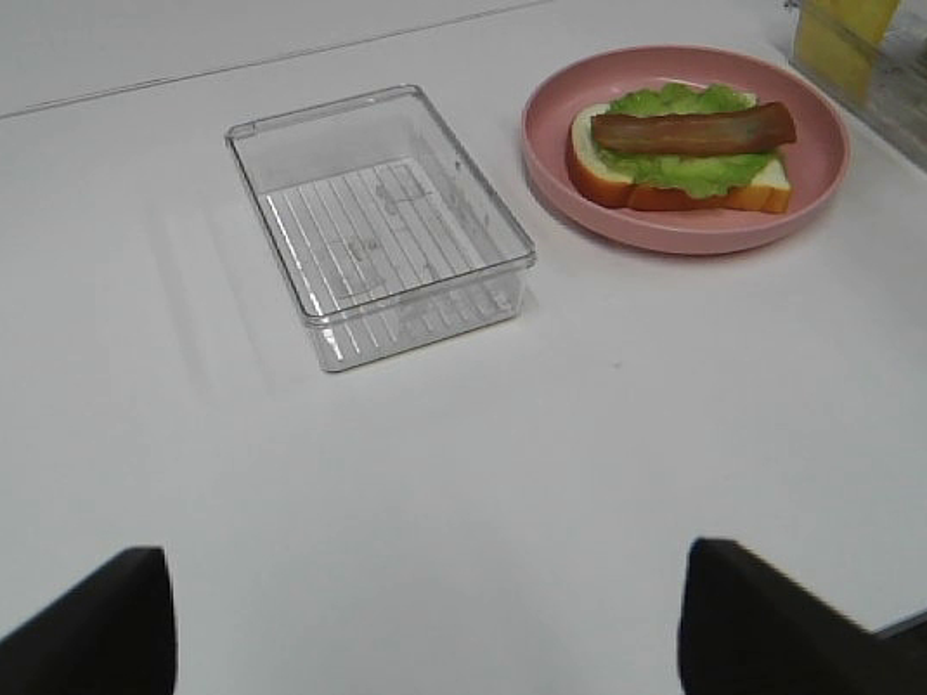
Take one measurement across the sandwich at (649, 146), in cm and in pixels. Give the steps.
Real size: about 13.1 cm
Opposite edges: (569, 145), (778, 148)
Size in the image = sqrt((778 - 569)^2 + (148 - 145)^2) = 209 px
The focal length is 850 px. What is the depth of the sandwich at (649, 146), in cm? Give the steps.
Distance from the camera = focal length * real size / size in the image = 850 * 13.1 / 209 = 53.3 cm
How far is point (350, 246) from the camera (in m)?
0.544
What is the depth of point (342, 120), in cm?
56.9
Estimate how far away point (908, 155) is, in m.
0.591
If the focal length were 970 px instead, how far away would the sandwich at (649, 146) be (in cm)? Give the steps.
Distance from the camera = focal length * real size / size in the image = 970 * 13.1 / 209 = 60.8 cm
